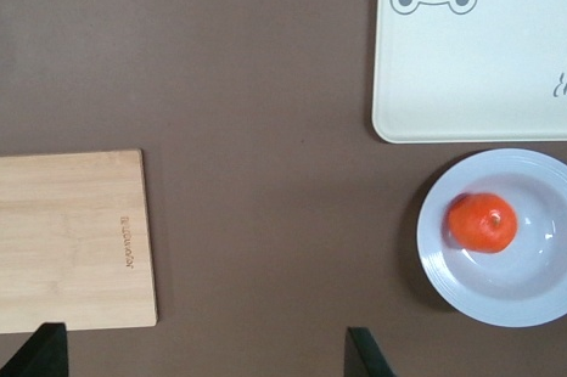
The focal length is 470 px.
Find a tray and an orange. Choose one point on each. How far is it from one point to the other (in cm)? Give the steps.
Tray: at (498, 48), depth ≈ 56.9 cm
Orange: at (480, 218), depth ≈ 56.9 cm
Offset across the image ≈ 20.8 cm
Depth offset = 56.9 - 56.9 = 0.0 cm
Straight-line distance = sqrt(offset across the image^2 + depth offset^2) = sqrt(20.8^2 + 0.0^2) = 20.8 cm
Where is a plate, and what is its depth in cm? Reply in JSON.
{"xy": [528, 285], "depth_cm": 63.2}
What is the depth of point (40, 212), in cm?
58.8
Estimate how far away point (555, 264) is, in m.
0.63
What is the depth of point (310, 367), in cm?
66.2
